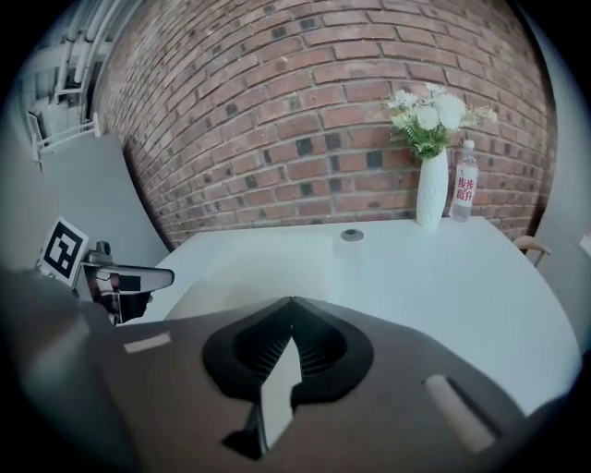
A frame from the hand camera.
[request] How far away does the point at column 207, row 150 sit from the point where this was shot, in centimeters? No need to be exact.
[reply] About 40 cm.
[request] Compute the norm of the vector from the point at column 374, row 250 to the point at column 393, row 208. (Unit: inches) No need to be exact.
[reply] About 7 in.
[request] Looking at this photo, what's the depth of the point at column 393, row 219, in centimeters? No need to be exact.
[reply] About 38 cm.
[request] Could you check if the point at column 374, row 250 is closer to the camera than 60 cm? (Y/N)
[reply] Y.
